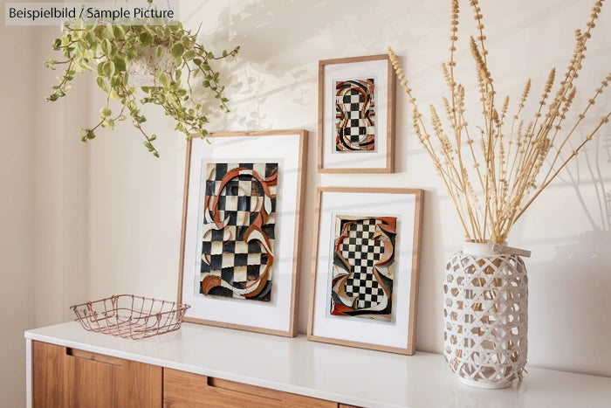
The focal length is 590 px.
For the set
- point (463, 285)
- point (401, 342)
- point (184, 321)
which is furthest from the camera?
point (184, 321)

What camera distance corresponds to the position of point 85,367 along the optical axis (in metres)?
1.85

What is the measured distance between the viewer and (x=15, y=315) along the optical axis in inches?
95.3

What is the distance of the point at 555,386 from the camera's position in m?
1.47

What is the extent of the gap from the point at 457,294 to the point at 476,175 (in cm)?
41

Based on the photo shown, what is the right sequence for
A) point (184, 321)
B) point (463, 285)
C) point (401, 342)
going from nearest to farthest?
1. point (463, 285)
2. point (401, 342)
3. point (184, 321)

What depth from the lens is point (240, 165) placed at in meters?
2.09

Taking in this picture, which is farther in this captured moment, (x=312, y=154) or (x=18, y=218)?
(x=18, y=218)

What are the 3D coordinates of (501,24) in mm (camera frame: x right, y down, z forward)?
(560, -514, 1680)

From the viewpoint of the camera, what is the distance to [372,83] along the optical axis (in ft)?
6.10

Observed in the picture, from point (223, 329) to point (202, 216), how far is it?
420 mm

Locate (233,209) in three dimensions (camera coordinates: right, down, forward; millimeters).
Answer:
(-257, 19, 2094)

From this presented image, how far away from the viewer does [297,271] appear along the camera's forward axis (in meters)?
1.96

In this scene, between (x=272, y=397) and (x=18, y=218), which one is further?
(x=18, y=218)

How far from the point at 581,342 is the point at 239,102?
134 centimetres

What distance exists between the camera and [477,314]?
56.9 inches

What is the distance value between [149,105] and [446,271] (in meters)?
1.38

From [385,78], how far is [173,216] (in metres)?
0.98

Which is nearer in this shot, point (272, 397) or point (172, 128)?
point (272, 397)

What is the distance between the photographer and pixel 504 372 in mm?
1439

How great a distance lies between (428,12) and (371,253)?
2.48ft

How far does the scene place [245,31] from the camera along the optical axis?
2104 millimetres

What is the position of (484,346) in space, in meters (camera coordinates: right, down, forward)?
(0.44, 0.35, 1.45)
